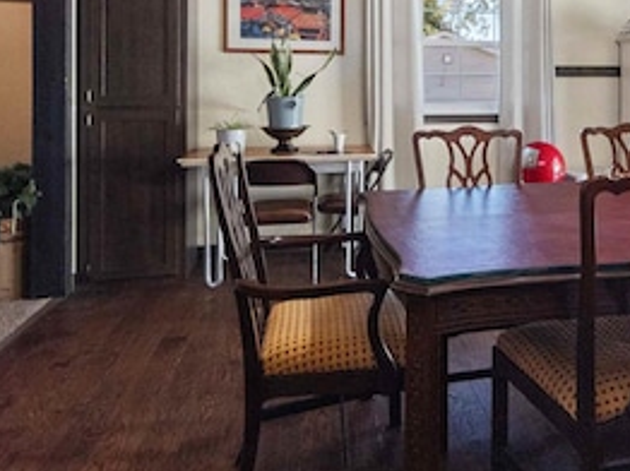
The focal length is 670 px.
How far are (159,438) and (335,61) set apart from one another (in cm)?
289

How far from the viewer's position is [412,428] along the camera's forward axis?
1.52m

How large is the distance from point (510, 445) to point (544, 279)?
3.33ft

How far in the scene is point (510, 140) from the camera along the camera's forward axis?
471cm

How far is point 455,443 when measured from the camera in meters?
2.36

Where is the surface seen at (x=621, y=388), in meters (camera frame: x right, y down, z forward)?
(0.71, 0.35, 1.50)

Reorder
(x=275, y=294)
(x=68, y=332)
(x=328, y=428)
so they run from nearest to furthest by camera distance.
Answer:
(x=275, y=294) < (x=328, y=428) < (x=68, y=332)

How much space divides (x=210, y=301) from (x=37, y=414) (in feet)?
4.17

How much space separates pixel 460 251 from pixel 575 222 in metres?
0.51

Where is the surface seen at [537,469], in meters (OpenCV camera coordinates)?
(0.70, 0.72, 2.13)

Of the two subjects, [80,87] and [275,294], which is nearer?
[275,294]

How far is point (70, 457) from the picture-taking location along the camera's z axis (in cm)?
252

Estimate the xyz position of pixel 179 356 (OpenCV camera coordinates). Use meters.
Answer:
(-0.54, 0.49, 3.28)

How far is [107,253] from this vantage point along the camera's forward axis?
173 inches

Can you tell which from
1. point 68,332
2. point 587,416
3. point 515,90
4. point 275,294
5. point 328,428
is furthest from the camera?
point 515,90

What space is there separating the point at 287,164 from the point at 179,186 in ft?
2.83

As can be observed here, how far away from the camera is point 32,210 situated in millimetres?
4182

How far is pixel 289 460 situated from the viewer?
237 centimetres

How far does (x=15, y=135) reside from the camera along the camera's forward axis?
436 centimetres

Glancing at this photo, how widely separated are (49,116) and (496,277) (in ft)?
10.7

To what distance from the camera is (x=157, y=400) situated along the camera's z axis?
288cm

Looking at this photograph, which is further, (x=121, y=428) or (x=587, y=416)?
(x=121, y=428)

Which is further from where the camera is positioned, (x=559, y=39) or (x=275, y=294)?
(x=559, y=39)
